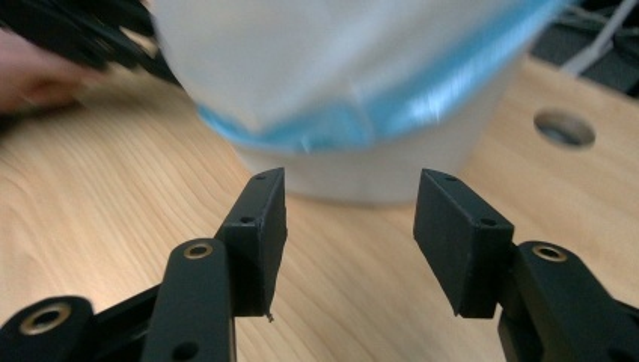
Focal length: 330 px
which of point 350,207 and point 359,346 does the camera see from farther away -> point 350,207
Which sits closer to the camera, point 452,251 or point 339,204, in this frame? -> point 452,251
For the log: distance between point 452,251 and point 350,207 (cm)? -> 15.8
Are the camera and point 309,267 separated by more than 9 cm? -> Yep.
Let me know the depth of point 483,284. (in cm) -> 7.6
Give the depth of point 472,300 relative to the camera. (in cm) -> 7.8
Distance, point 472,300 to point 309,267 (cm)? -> 14.3
